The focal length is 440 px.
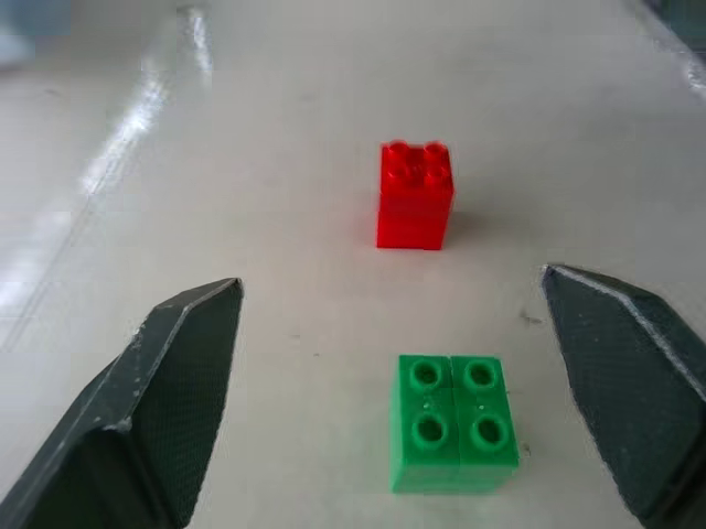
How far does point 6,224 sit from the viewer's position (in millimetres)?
193

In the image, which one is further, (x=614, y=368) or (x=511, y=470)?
(x=511, y=470)

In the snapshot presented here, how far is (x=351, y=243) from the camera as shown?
188 millimetres

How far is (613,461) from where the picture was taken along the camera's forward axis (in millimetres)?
76

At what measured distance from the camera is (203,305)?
0.078 m

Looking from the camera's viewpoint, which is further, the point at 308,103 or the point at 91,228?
the point at 308,103

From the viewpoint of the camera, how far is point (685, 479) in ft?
0.200

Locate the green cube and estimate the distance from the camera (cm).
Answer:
[455,421], 11.6 cm

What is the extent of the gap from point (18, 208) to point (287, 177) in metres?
0.125

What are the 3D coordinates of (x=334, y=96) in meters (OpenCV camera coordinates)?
(-0.011, -0.103, 0.264)

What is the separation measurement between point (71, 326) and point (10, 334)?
0.021 metres

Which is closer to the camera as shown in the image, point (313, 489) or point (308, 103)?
point (313, 489)

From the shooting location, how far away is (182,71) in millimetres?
277

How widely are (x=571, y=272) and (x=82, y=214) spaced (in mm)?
203

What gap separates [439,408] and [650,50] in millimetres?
329

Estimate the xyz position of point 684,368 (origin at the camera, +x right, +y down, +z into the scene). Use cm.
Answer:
(4.7, 1.5, 6.2)

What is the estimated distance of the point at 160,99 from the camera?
25.7 cm

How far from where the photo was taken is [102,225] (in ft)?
0.637
